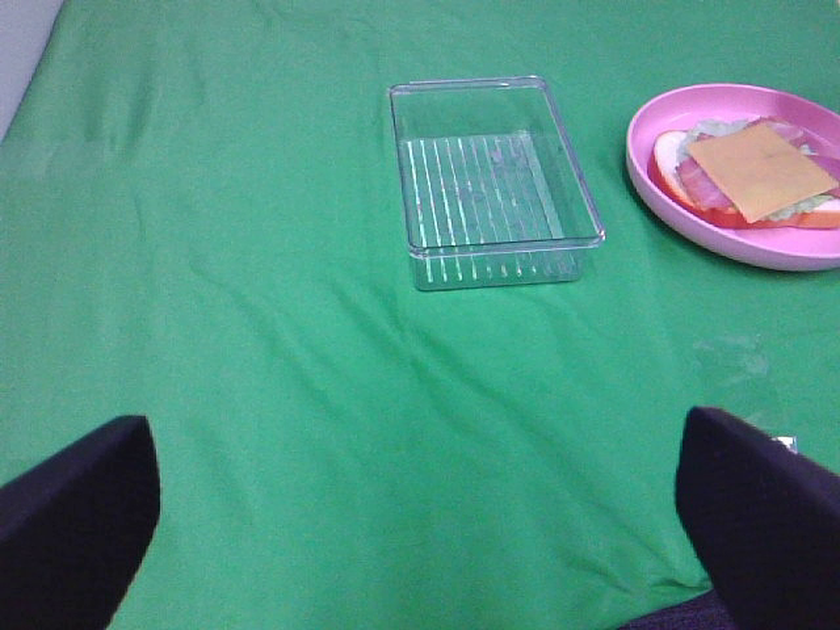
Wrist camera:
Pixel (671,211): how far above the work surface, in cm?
Around 2.6 centimeters.
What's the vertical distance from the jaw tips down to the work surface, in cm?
Around 24.4 centimeters.
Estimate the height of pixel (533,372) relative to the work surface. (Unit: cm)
Around 0.0 centimeters.
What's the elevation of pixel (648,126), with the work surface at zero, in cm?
Around 2.0 centimeters.
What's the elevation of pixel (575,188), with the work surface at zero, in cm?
Around 4.0 centimeters.
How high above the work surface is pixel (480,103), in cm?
Around 3.0 centimeters.
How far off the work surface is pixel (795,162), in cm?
Around 3.2 centimeters.
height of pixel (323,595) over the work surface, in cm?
Around 0.0 centimeters.
